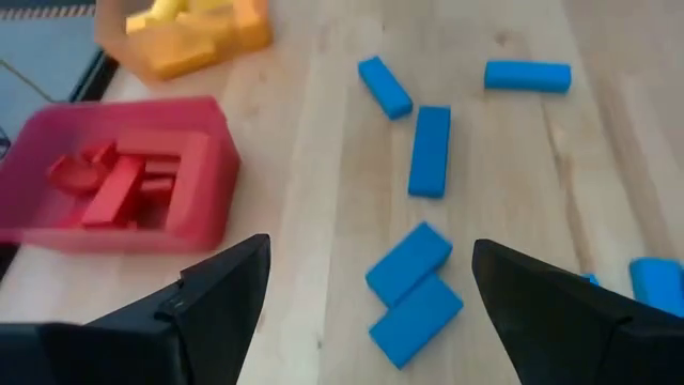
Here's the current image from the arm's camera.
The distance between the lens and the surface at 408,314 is 229 mm.
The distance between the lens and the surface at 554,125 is 315 mm.
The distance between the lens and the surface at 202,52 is 400 mm.
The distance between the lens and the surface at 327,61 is 392 mm.
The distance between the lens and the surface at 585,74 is 338 mm.
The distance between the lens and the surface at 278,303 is 271 mm.
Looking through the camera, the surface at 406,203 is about 297 mm away.
